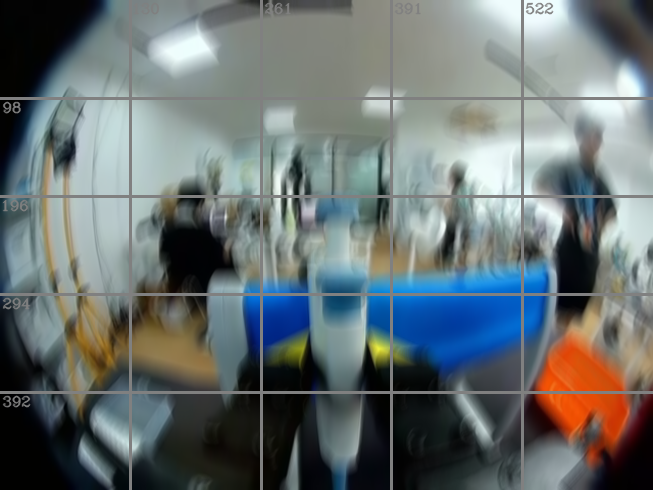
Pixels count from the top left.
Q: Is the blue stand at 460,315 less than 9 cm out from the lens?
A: No.
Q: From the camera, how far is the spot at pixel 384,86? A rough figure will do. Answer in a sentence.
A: It's 231 cm away.
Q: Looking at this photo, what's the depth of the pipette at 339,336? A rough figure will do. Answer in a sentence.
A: I'd estimate 8 cm.
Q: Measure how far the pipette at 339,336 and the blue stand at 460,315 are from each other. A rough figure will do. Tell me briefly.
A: Straight line: 9 cm.
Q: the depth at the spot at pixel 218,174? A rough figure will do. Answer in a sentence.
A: The depth is 413 cm.
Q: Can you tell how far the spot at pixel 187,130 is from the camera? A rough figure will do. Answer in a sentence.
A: I'd say 254 cm.
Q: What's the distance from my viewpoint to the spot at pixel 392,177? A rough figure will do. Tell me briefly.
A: Approximately 459 cm.
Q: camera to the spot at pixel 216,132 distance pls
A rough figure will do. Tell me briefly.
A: 372 cm or so.
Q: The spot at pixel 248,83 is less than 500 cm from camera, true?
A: Yes.
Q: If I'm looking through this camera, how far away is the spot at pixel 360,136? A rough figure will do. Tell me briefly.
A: Approximately 512 cm.
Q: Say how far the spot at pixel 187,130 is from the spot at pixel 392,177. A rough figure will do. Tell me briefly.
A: ~431 cm
